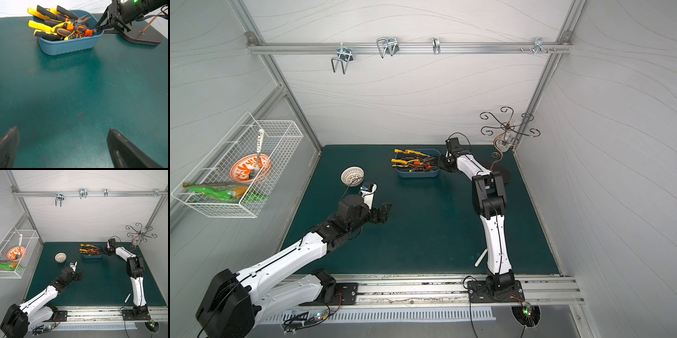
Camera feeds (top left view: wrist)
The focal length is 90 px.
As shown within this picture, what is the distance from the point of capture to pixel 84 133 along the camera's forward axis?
0.771 ft

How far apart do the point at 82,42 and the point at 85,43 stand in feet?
0.054

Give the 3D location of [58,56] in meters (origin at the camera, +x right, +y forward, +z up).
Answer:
(-0.093, 0.320, 0.093)

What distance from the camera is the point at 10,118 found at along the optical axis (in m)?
0.189

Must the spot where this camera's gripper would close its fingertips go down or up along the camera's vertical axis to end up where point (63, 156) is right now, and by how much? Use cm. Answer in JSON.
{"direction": "down", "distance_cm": 9.6}

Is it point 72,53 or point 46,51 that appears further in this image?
point 72,53

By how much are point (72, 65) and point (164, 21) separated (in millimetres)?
614

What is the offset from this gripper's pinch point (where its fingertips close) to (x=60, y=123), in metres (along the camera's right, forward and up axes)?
(-0.037, 0.131, -0.042)

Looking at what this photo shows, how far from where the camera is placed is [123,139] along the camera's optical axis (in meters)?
0.085

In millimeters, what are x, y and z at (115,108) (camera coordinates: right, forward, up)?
(86, 298, -64)

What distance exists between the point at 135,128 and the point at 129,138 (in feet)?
0.110

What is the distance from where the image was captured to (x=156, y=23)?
2.094 feet

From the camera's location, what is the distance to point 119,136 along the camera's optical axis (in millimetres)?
89

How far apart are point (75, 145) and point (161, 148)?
0.712 ft

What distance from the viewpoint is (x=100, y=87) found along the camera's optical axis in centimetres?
31.3

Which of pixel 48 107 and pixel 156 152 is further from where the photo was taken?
pixel 156 152

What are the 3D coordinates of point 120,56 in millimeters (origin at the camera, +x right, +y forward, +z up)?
(140, 419, 105)

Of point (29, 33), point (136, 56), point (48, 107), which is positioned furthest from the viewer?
point (136, 56)

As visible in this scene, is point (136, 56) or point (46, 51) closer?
point (46, 51)

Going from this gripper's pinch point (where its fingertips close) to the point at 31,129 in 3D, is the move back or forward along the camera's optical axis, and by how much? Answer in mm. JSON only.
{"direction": "forward", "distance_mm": 102}

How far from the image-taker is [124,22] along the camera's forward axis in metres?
0.292

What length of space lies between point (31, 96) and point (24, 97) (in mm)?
20

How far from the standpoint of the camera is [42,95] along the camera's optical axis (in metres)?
0.239

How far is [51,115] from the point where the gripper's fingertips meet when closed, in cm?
14.7

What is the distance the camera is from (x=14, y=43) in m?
0.286

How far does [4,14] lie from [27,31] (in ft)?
0.404

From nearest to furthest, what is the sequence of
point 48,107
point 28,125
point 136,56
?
1. point 28,125
2. point 48,107
3. point 136,56
